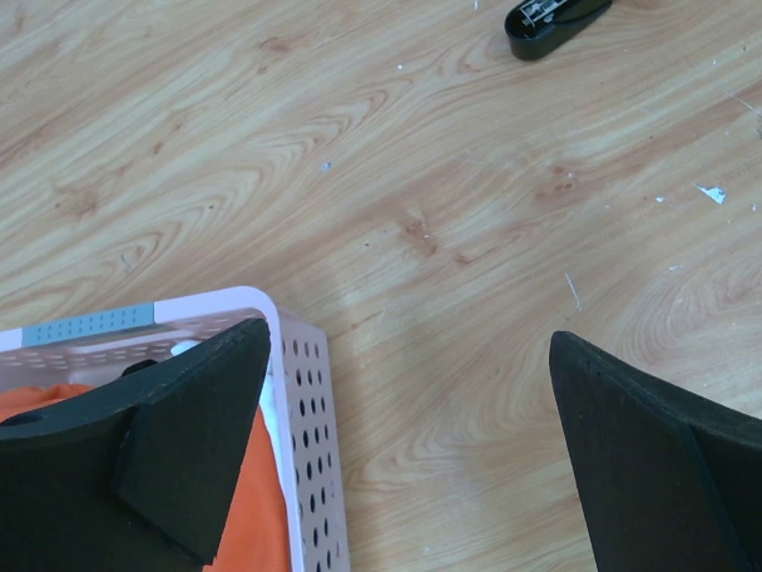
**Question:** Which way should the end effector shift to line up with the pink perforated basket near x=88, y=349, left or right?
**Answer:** left

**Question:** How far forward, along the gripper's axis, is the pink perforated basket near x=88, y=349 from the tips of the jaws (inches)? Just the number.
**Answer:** 2.3

